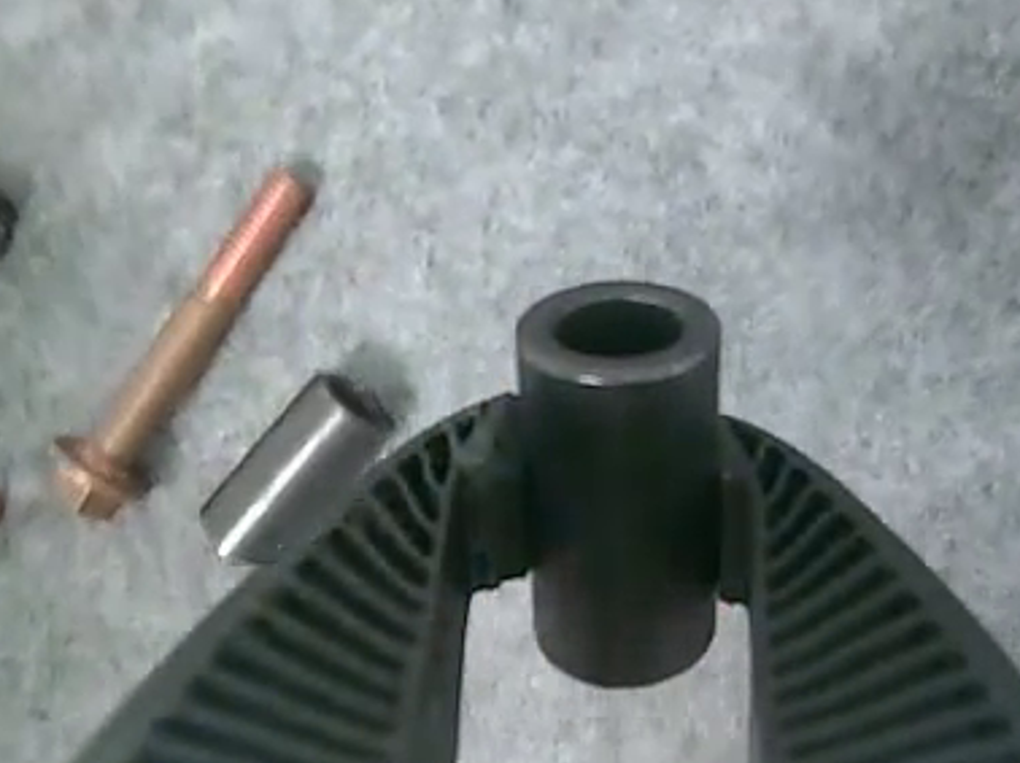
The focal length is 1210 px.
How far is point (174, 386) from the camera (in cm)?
23.7
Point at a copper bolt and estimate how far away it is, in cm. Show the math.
Location: (101, 473)
Edge pixels: (70, 499), (312, 198)
Size in the image = √((312 − 70)² + (499 − 198)²) = 386 px
Physical size ≈ 7.2 cm
Depth = focal length × physical size / size in the image = 1210 × 7.2 / 386 = 22.6 cm
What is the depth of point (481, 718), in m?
0.22
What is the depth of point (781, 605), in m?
0.10
